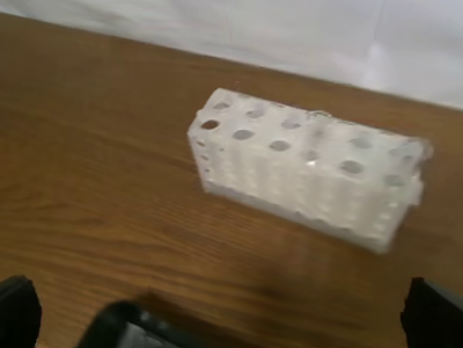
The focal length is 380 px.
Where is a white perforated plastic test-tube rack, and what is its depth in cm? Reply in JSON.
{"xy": [307, 166], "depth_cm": 29.1}
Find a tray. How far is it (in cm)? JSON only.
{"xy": [141, 343], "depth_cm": 30.5}
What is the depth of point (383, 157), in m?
0.279
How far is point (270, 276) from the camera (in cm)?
33.3
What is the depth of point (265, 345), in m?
0.301
